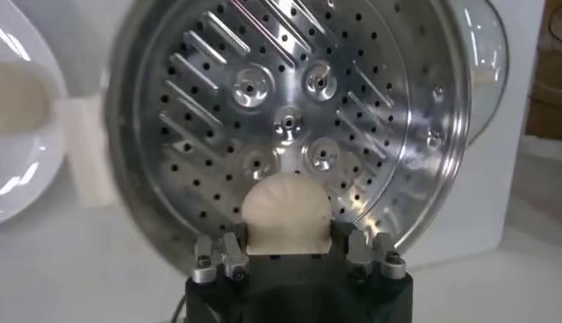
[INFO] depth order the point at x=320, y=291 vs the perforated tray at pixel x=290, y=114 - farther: the perforated tray at pixel x=290, y=114
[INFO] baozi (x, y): x=285, y=213
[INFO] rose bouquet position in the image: no rose bouquet in view
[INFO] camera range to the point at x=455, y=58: 0.249 meters
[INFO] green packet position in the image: no green packet in this image
